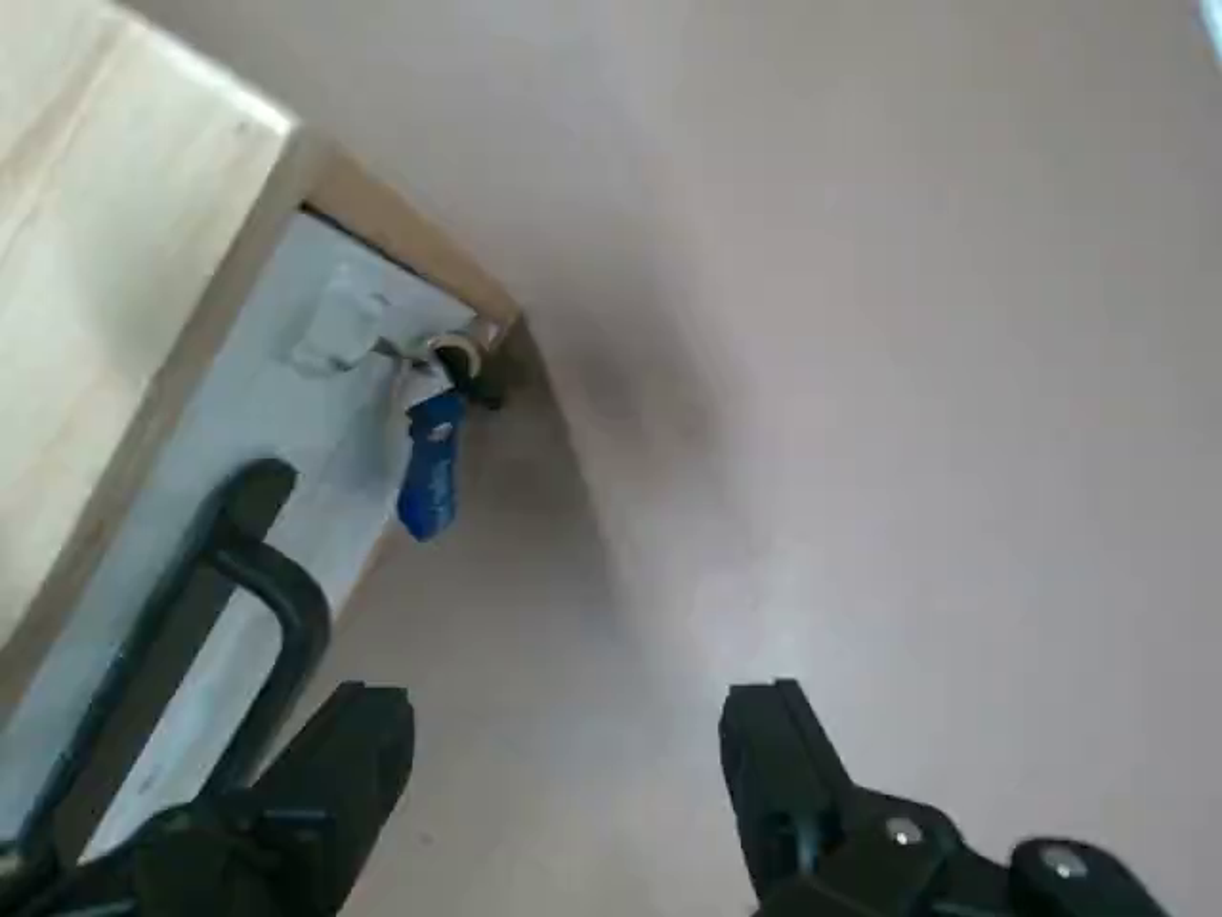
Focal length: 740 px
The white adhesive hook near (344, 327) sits 165 mm from the camera.
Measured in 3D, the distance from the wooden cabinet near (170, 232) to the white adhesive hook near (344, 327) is 45 mm.
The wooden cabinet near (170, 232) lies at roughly 122 mm from the camera.
